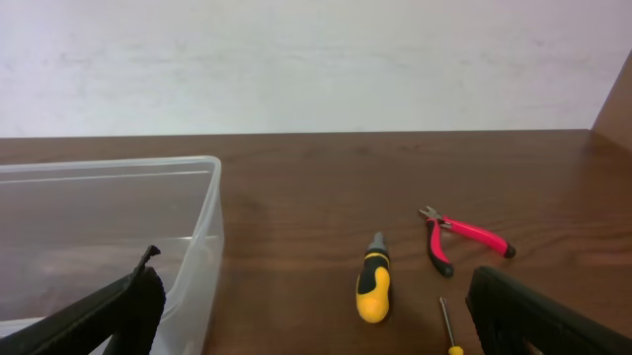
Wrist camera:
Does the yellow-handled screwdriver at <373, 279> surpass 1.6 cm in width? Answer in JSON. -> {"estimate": true}
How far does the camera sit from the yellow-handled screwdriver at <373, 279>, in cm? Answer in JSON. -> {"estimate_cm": 27.3}
